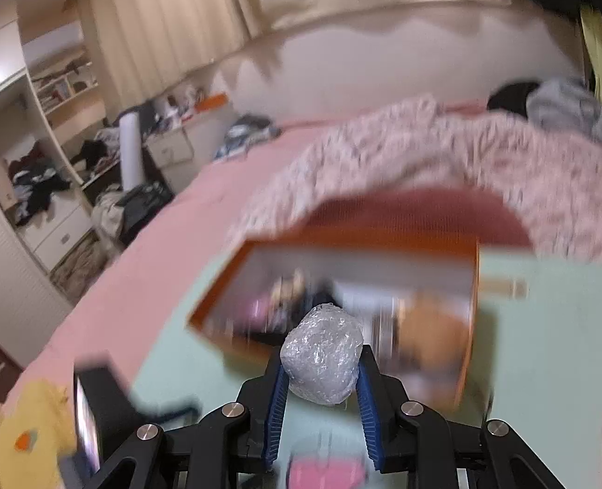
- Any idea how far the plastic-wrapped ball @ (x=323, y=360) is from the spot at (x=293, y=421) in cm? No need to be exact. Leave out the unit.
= 15
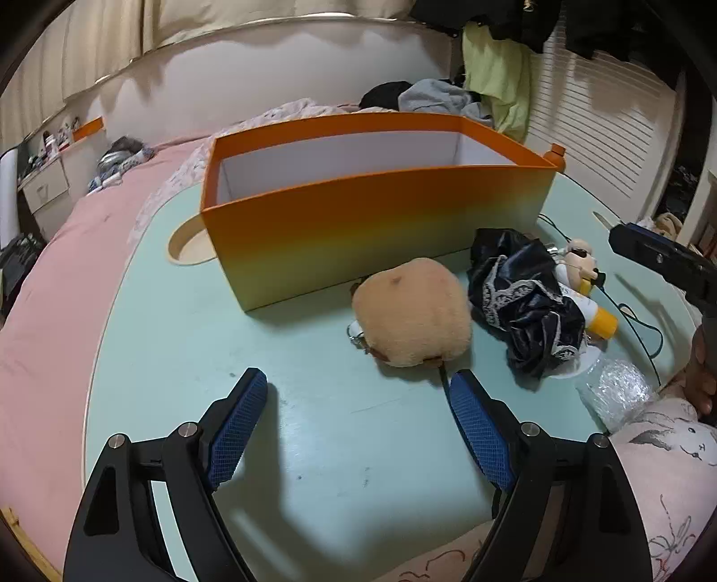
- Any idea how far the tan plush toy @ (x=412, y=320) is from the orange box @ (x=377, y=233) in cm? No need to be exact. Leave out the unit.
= 5
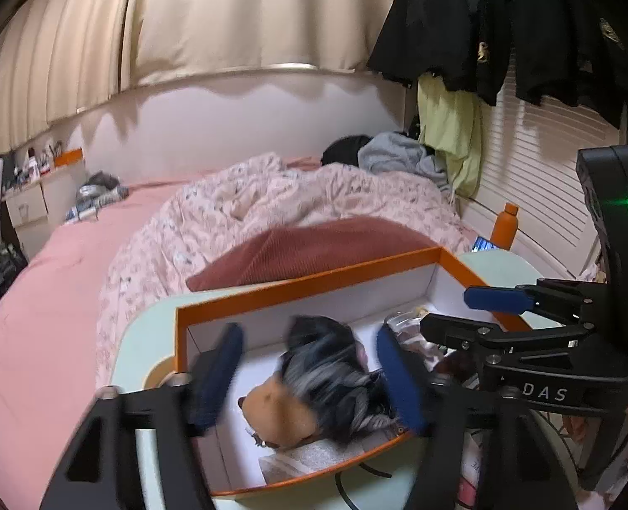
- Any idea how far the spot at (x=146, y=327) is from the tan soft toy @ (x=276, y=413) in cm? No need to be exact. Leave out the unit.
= 18
